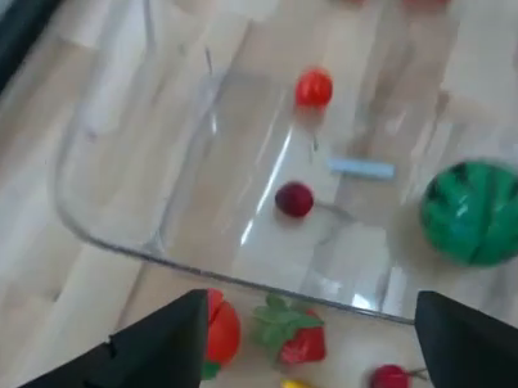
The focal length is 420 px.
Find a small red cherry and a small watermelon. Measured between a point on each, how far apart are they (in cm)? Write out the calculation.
Small red cherry: pixel (293, 197), depth ≈ 24.8 cm
Small watermelon: pixel (480, 203), depth ≈ 21.8 cm
Offset across the image ≈ 9.7 cm
Depth offset = 24.8 - 21.8 = 3.0 cm
Straight-line distance = √(offset across the image² + depth offset²) = √(9.7² + 3.0²) = 10.2 cm
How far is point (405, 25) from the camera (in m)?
0.310
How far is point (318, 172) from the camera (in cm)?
27.6
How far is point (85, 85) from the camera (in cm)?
28.0
